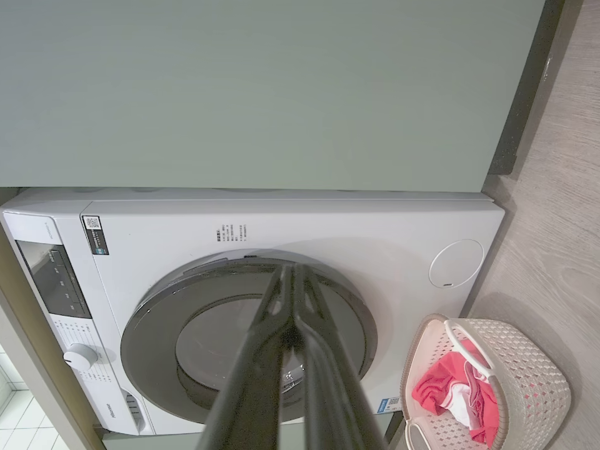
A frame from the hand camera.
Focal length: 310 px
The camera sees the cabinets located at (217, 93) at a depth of 41.7 centimetres.
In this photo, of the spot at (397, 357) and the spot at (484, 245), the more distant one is the spot at (397, 357).
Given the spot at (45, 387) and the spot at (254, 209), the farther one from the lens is the spot at (45, 387).
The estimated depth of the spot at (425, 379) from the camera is 64.9 centimetres.
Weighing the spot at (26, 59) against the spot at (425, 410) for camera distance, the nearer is the spot at (26, 59).
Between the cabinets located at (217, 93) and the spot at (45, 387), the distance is 68.0 centimetres.
